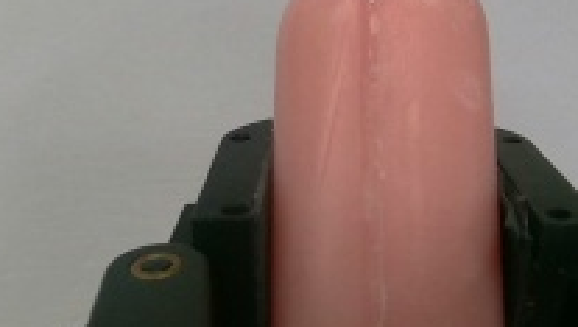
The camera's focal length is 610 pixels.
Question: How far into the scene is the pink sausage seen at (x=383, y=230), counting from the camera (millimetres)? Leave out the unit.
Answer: 69

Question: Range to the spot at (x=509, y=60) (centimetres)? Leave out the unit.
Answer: 18.8

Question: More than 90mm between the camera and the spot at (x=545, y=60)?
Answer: Yep

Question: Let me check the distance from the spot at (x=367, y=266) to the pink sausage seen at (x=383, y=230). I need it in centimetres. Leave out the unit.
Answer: 0.5

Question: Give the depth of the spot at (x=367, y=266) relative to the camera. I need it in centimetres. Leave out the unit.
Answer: 6.9

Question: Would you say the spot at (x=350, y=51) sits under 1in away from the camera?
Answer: Nope

